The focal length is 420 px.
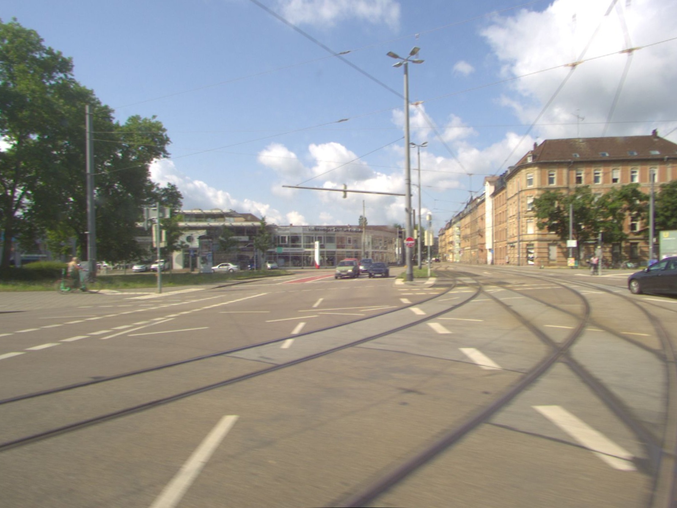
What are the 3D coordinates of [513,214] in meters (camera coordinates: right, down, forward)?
(29.36, -6.31, 68.65)

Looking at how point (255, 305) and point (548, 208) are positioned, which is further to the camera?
point (548, 208)

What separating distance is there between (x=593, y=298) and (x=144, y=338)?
14505mm

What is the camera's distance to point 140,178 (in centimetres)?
4188

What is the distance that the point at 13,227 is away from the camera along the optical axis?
1444 inches

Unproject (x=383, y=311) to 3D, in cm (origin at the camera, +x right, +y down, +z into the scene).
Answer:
(132, 159, 1191)

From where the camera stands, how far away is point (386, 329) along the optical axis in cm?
869

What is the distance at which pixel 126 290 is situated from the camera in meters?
22.2

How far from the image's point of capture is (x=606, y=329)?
27.7ft

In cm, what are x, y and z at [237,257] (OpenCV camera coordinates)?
(-1940, 67, 8070)

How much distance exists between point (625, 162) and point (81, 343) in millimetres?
72870

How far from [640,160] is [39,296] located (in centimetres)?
7272

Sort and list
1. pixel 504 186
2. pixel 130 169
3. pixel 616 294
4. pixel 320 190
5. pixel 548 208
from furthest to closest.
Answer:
pixel 504 186, pixel 548 208, pixel 130 169, pixel 320 190, pixel 616 294

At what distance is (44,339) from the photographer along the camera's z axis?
8026 mm

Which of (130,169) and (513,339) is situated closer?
(513,339)

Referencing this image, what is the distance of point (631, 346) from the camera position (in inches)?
270

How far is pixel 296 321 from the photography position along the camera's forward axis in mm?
10014

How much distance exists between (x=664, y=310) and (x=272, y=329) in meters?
10.9

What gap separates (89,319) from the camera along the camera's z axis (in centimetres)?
1065

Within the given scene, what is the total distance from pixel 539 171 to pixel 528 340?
207 ft

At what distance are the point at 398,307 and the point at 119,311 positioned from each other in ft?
27.5

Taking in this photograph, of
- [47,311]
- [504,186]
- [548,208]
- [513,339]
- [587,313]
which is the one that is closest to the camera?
[513,339]

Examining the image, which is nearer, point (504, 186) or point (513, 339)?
point (513, 339)
